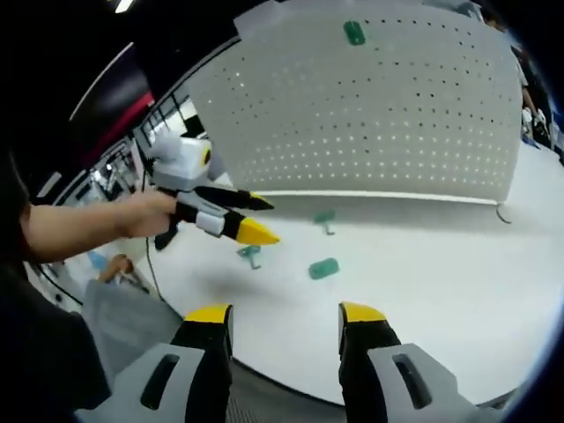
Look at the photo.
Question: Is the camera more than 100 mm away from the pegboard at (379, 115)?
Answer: yes

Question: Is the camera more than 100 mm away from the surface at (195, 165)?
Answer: yes

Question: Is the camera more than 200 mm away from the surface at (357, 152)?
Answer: yes

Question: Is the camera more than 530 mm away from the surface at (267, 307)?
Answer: no

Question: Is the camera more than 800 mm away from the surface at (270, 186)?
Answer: no

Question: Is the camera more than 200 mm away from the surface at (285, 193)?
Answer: yes

